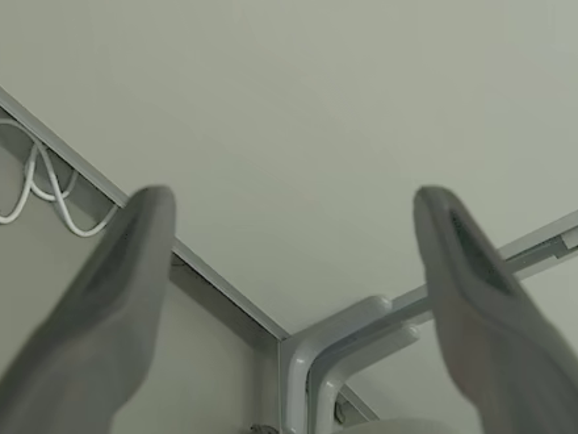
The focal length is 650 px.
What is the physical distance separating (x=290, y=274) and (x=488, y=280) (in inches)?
33.16

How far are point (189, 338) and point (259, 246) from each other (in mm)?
173

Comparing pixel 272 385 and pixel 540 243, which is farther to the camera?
pixel 272 385

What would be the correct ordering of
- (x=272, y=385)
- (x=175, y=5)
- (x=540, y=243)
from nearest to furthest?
(x=175, y=5) < (x=540, y=243) < (x=272, y=385)

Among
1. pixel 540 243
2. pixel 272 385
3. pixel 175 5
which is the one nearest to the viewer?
pixel 175 5

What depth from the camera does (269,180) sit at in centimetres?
81.6

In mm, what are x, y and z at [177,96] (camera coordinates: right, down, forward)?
(-127, -140, 740)

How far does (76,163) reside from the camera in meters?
0.800

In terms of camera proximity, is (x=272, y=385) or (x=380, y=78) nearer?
(x=380, y=78)

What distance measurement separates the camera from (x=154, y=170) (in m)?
0.807

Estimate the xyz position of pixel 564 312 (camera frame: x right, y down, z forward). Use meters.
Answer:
(0.408, 0.141, 0.948)

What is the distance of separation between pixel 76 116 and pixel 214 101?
166 millimetres

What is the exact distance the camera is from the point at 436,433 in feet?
2.258

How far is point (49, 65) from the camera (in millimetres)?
720

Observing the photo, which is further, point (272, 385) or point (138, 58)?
point (272, 385)

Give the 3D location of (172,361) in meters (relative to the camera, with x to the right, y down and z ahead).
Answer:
(-0.154, 0.191, 0.887)

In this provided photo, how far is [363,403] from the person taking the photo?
44.22 inches

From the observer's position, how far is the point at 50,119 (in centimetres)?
76.4

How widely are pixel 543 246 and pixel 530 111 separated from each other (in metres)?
0.226

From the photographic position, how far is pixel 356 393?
1.108 meters

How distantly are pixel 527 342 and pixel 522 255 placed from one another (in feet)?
2.847

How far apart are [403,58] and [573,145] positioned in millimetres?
247

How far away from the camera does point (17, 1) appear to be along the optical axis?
2.201 feet
